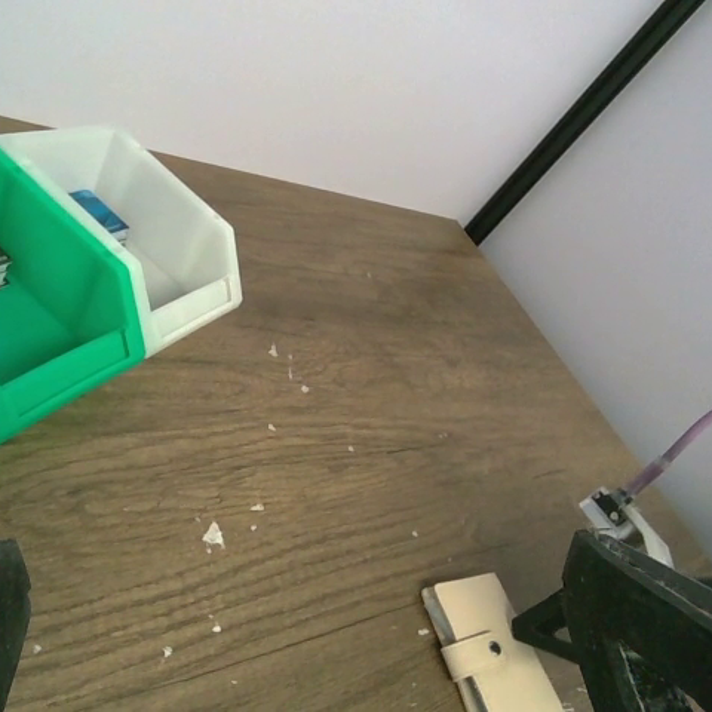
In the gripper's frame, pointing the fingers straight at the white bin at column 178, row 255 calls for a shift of 99 mm left and 58 mm down.
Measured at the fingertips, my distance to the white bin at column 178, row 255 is 439 mm.
